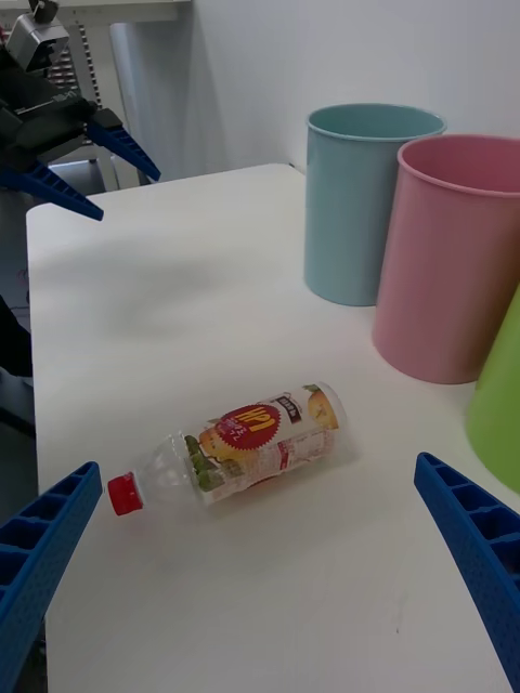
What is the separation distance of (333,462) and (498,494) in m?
0.15

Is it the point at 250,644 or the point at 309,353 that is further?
the point at 309,353

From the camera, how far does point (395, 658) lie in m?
0.29

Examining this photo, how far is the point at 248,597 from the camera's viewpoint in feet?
1.06

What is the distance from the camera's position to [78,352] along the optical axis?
529mm

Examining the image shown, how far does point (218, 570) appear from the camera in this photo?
0.34 meters

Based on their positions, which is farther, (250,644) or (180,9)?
(180,9)

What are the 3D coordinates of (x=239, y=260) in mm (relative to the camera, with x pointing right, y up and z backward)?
(-25, 143, -682)

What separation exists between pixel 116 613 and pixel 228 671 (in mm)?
93

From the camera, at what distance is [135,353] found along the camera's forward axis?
52.5 cm

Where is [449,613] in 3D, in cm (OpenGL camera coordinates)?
(14.3, -19.5, -31.1)

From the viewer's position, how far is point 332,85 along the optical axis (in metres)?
0.81

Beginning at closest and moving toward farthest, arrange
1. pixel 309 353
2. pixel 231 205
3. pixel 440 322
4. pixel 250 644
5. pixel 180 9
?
pixel 250 644 → pixel 440 322 → pixel 309 353 → pixel 231 205 → pixel 180 9

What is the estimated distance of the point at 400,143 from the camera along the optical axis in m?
0.44

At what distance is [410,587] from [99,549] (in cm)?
25.1

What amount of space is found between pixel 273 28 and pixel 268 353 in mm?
831

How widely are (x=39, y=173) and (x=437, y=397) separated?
0.46 meters

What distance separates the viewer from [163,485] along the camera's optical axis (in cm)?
34.6

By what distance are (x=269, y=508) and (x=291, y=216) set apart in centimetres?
57.7

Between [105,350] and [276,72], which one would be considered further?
[276,72]

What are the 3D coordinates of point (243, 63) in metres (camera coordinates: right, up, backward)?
(-0.032, 0.756, -1.111)

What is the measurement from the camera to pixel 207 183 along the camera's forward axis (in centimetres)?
92.3

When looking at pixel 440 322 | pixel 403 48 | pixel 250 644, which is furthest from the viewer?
pixel 403 48
